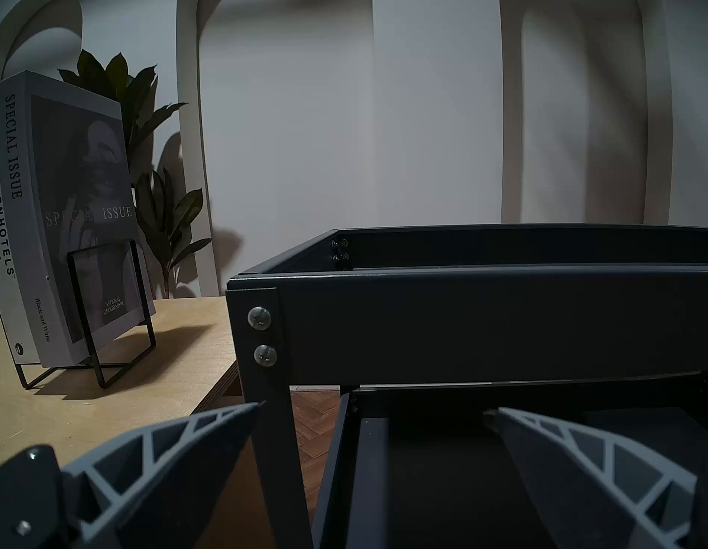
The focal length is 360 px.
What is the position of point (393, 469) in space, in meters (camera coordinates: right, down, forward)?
(0.050, 0.257, 0.447)

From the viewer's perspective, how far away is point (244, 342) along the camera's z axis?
18.6 centimetres

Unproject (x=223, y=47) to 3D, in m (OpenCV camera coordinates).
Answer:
(-0.587, -1.021, 1.576)

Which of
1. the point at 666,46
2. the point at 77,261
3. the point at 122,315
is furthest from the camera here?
the point at 666,46

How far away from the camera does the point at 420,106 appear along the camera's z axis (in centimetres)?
139.8

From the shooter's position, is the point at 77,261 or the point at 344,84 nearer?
the point at 77,261

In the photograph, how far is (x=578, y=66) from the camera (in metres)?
1.49

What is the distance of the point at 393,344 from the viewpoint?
0.18 meters

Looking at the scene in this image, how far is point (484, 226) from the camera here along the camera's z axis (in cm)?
49.9

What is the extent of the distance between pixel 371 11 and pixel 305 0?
29.0cm

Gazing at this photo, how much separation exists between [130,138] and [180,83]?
1.037ft

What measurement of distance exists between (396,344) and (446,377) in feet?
0.10

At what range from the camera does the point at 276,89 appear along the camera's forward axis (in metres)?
1.59

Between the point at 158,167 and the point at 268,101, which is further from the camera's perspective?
the point at 268,101

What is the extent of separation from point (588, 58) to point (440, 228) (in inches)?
64.68

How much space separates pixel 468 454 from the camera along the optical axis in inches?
18.12

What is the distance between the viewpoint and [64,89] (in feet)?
1.05

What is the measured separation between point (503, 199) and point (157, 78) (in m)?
1.57

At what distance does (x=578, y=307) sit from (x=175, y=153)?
1640 mm

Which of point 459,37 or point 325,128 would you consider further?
point 325,128

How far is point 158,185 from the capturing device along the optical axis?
4.790ft

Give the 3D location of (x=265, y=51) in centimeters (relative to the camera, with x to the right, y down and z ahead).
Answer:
(-39.1, -98.4, 156.8)

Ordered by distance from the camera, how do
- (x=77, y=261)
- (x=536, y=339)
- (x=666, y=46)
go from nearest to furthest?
1. (x=536, y=339)
2. (x=77, y=261)
3. (x=666, y=46)
